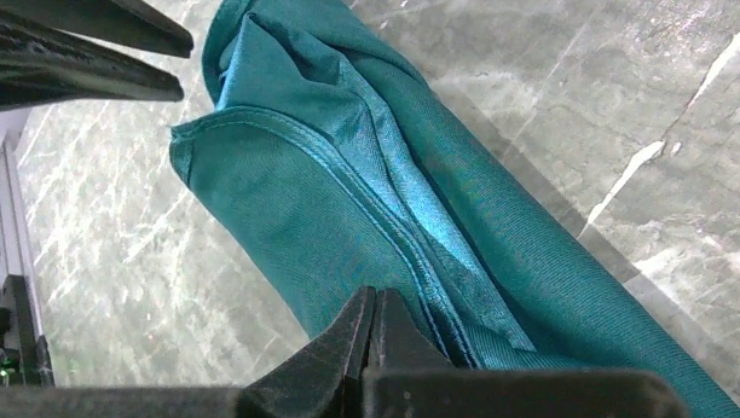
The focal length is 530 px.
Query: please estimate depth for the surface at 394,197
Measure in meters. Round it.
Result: 0.16 meters
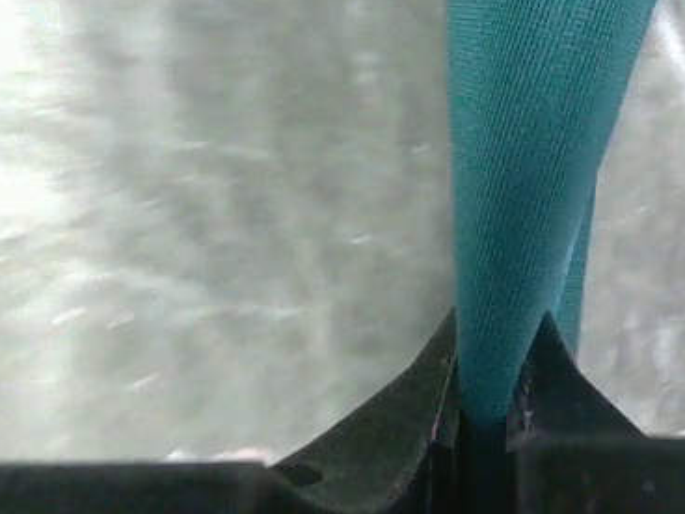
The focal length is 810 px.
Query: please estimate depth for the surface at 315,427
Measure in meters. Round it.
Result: 0.19 meters
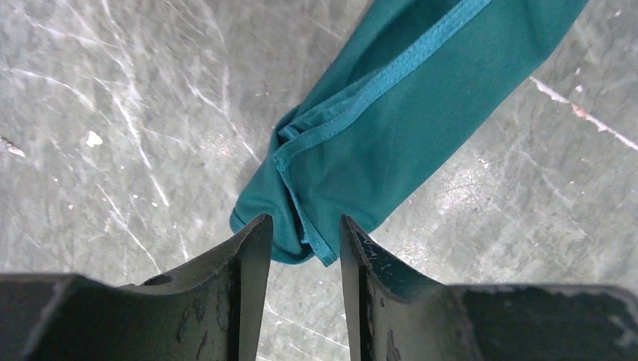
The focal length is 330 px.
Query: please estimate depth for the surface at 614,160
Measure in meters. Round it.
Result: 0.18 meters
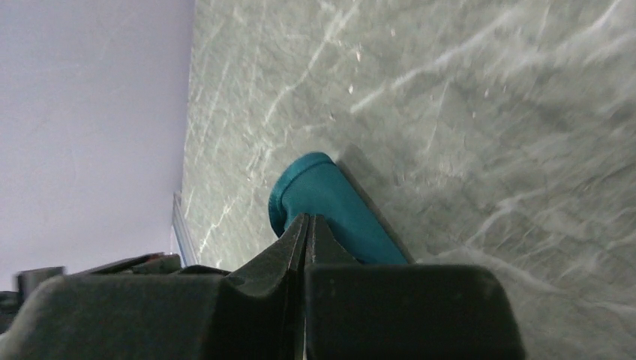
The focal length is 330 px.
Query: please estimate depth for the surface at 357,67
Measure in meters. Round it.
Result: 0.16 meters
